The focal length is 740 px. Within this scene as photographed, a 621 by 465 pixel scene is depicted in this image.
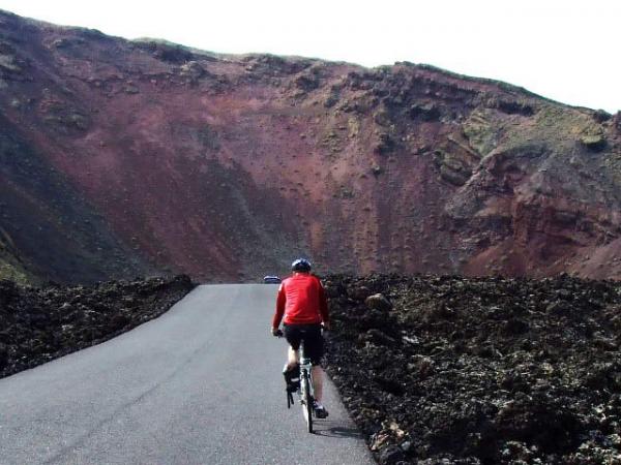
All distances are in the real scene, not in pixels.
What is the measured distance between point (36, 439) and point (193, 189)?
137ft

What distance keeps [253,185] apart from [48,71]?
18330mm

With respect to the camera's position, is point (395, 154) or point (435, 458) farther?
point (395, 154)

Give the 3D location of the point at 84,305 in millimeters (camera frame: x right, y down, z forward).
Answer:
(-5941, 1917, 19547)

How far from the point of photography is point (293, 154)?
54438 mm

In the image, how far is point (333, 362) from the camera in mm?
11914

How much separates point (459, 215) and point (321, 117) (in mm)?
15051

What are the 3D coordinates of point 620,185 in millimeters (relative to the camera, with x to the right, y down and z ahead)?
(19216, -2919, 46125)

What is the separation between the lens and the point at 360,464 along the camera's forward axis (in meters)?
6.23

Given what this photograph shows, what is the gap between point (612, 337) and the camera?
15.1m

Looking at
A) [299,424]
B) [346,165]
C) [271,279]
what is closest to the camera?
[299,424]

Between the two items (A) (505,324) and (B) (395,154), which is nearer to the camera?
(A) (505,324)

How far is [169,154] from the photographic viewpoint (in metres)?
50.8

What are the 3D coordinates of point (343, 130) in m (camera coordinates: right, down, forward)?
(2.47, -7.71, 56.28)

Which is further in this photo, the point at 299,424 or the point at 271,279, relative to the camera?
the point at 271,279

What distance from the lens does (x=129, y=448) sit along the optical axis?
6625 mm

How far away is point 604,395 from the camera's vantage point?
378 inches

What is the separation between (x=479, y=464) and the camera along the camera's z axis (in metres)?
6.33

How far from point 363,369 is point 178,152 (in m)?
42.3

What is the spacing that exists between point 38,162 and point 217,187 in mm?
11165

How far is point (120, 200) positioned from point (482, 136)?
2591cm

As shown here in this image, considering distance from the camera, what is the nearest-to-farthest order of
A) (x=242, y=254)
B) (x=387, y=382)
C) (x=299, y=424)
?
1. (x=299, y=424)
2. (x=387, y=382)
3. (x=242, y=254)

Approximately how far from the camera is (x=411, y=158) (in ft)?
175
